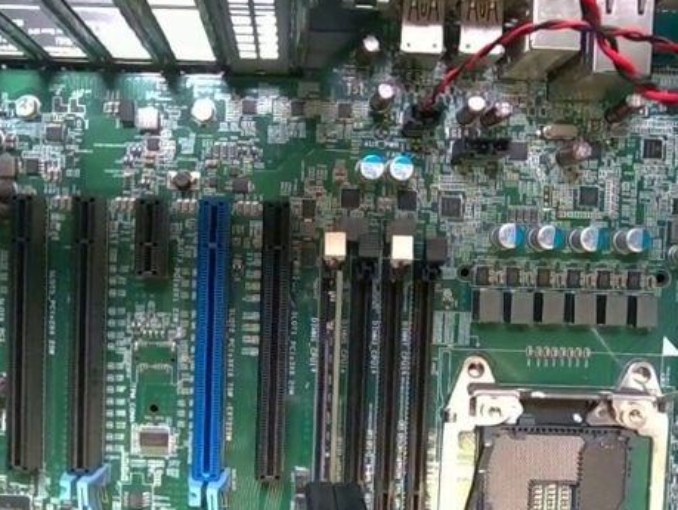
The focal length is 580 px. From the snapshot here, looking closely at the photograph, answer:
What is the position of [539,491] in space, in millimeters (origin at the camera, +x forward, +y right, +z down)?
(198, 68, 80)

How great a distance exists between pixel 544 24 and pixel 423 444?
0.426 ft

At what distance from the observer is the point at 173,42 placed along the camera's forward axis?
0.566 ft

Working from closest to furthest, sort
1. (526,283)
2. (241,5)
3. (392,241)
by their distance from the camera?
(241,5), (392,241), (526,283)

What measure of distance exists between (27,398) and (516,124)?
0.608ft

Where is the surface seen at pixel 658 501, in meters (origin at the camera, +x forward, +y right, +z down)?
(0.202, 0.108, 0.084)

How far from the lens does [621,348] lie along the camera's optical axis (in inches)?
7.97

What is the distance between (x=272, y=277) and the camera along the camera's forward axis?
0.613ft

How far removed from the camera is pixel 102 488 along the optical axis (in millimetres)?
186

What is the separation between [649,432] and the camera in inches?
7.90

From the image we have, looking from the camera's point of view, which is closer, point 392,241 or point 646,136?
point 392,241

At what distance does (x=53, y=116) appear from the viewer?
188mm

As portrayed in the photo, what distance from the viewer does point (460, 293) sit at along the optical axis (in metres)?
0.198

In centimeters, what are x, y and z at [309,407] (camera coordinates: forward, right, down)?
(19.3, -1.0, 5.1)

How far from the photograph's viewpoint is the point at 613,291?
7.93 inches

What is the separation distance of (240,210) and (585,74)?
0.368 feet

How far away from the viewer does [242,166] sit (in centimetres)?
19.4

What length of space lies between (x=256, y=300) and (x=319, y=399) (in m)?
0.039

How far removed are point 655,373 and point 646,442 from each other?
2.4cm

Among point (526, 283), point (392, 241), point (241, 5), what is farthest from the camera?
point (526, 283)

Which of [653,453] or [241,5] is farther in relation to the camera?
[653,453]

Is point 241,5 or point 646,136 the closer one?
point 241,5

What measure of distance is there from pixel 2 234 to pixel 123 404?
2.74 inches
